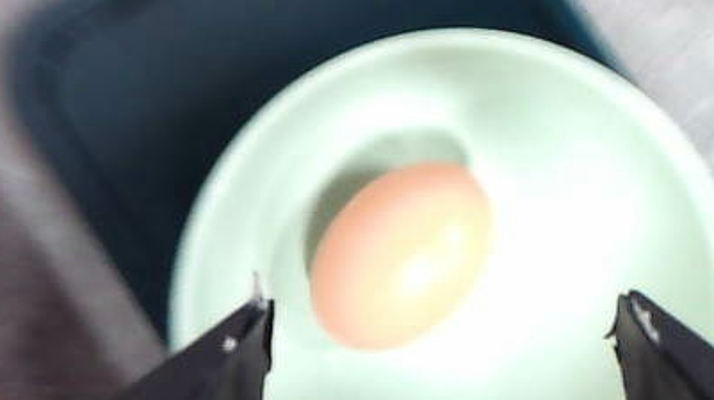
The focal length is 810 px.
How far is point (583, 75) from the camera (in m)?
0.20
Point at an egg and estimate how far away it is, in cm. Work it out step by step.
Pixel: (401, 255)
Edges: (321, 323), (479, 187)
Size in the image = sqrt((479 - 321)**2 + (323 - 187)**2) = 208 px
Physical size ~ 6.0 cm
Depth = focal length * physical size / size in the image = 810 * 6.0 / 208 = 23.4 cm
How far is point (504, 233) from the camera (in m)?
0.25
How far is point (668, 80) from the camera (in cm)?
26.8
